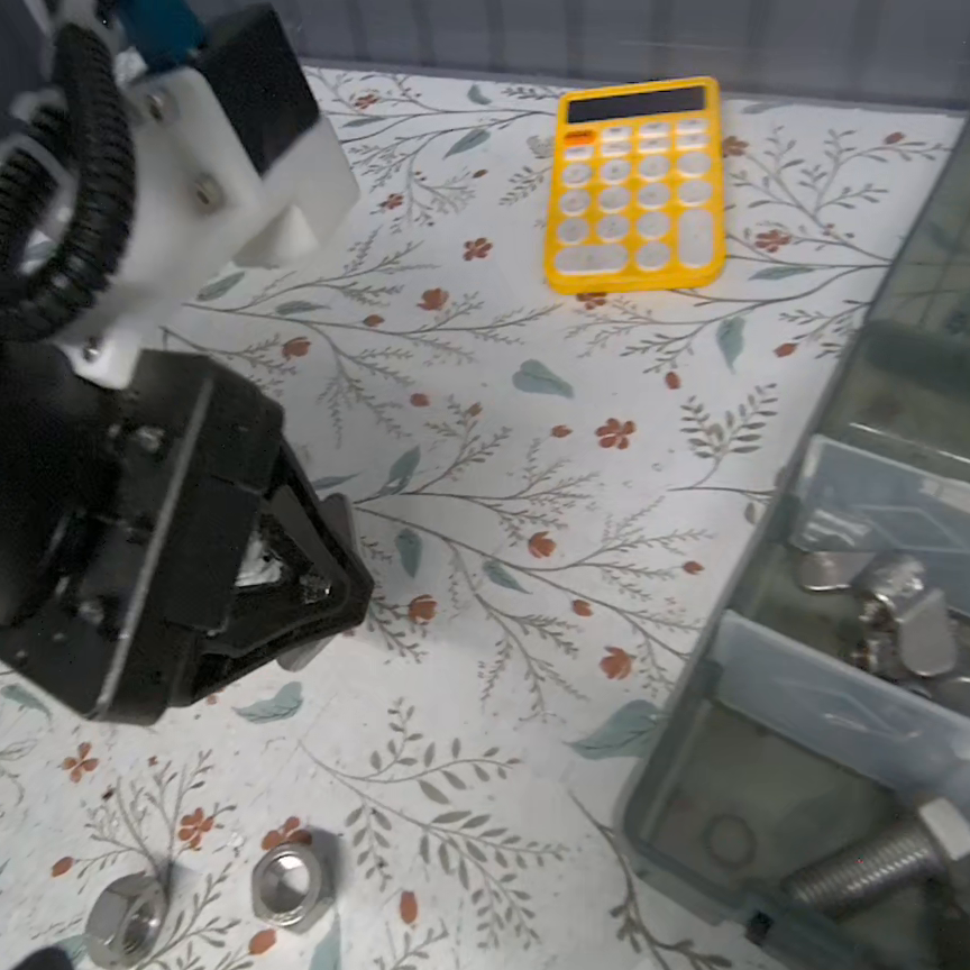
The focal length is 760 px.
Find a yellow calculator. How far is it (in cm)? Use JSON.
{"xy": [637, 188], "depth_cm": 38.4}
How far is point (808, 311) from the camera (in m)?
0.339
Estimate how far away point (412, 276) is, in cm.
40.1
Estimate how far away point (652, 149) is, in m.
0.392
